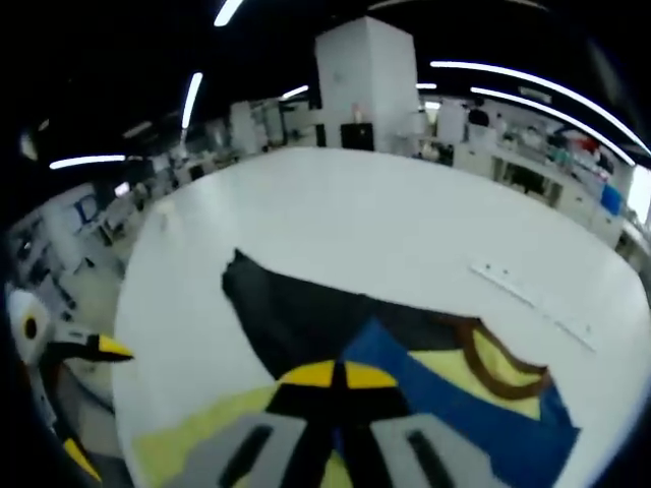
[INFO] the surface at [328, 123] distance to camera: 271.5 cm.
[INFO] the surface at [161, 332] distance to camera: 23.8 cm.
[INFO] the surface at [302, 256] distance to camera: 34.5 cm.
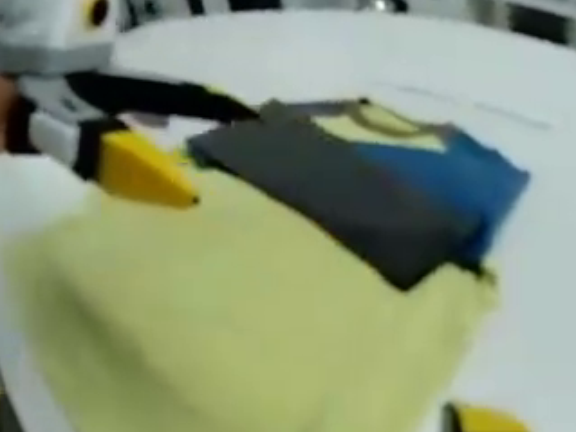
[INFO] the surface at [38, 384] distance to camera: 20.3 cm.
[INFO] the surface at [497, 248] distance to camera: 25.4 cm.
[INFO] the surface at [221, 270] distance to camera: 26.4 cm.
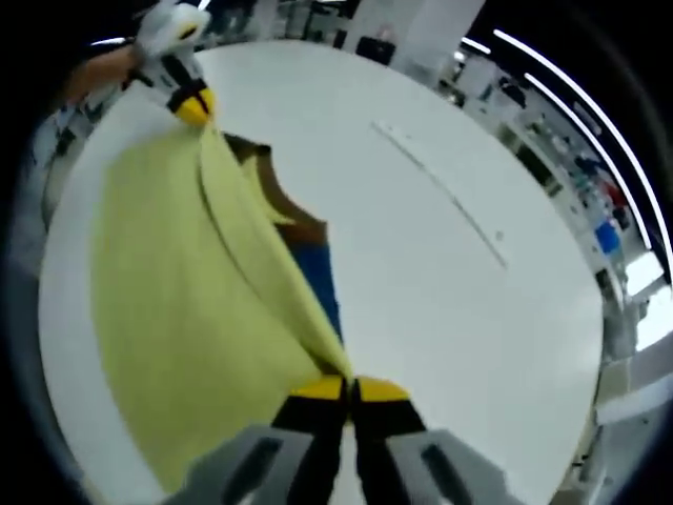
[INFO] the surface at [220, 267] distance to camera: 12.6 cm.
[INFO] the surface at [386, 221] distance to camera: 20.3 cm.
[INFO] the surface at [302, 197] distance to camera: 19.0 cm.
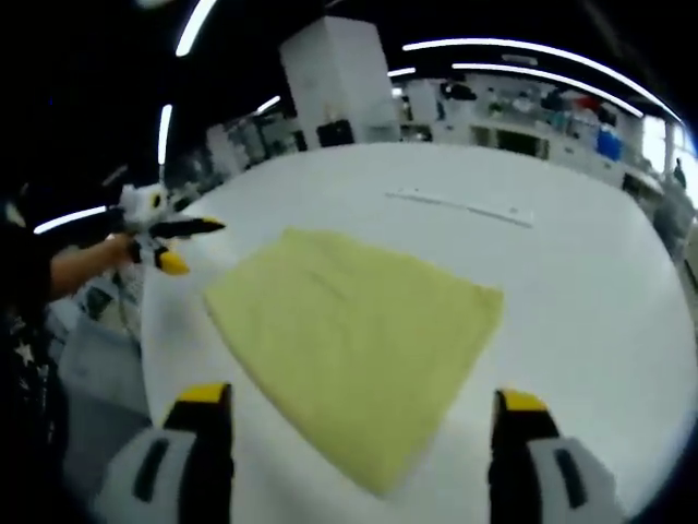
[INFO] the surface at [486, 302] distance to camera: 20.9 cm.
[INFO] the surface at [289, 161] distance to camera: 114.5 cm.
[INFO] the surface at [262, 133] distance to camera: 433.8 cm.
